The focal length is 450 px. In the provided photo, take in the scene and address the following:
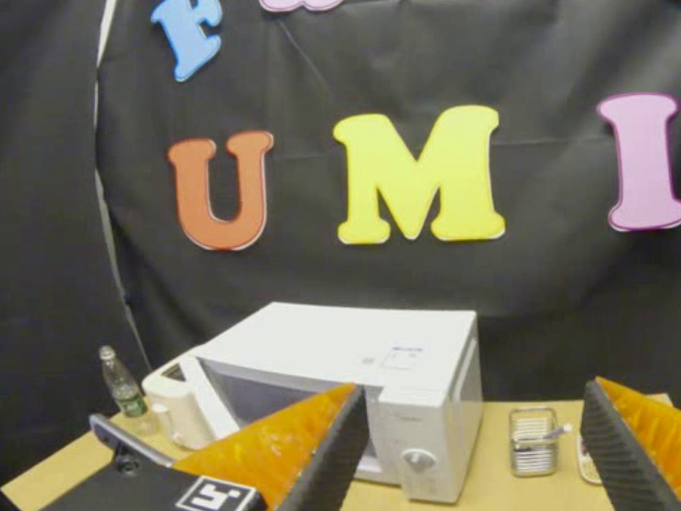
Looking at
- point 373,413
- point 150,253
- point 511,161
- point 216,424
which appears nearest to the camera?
point 373,413

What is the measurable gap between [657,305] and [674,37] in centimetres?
63.2

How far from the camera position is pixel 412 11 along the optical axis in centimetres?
79.6

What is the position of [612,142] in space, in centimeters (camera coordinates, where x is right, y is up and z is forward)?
(50.3, 24.2, 67.9)

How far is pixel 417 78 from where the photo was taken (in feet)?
2.73

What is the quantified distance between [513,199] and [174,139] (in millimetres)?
879

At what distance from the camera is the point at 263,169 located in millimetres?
989

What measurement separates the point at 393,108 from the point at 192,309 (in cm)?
80.8

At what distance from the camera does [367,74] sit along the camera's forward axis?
86.9cm

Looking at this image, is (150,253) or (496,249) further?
(150,253)

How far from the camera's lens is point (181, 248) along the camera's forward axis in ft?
3.77

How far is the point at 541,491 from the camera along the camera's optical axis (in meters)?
0.52

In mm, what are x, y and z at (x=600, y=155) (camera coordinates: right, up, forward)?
(481, 213, 695)

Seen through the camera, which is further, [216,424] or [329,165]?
[329,165]

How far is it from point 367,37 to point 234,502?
3.198 feet

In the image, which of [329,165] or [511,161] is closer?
[511,161]

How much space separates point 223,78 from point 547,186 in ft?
2.69

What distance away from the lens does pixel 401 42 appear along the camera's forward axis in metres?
0.82

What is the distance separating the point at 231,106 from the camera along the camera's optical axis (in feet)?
3.27

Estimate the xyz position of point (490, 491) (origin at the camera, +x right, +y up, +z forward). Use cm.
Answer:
(19.7, -41.9, 55.5)

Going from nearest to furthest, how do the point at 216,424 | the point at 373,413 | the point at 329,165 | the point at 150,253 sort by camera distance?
the point at 373,413, the point at 216,424, the point at 329,165, the point at 150,253

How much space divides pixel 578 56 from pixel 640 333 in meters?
0.67

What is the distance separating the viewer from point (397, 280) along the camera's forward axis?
37.14 inches
